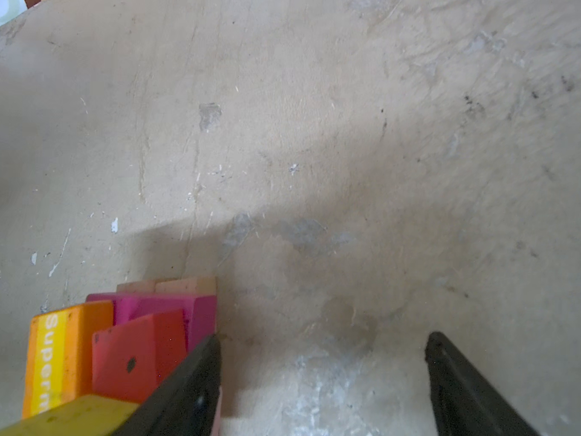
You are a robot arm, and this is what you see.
Input: If you read the photo like a line of English text, does the yellow-green block located at 82,421 come before or after the middle?
Output: Before
Input: To bring the yellow-green block located at 82,421 and the gripper together by moving only the yellow-green block located at 82,421, which way should it go in the camera view: right or left?
Output: Right
Input: If every pixel's y were replaced by height minus y, which side would the red block located at 139,350 land on, left or right?
Output: Left
Input: Say the magenta block located at 133,303 is blown leftward. Does it drift toward the middle or the edge of the image?
Output: The edge
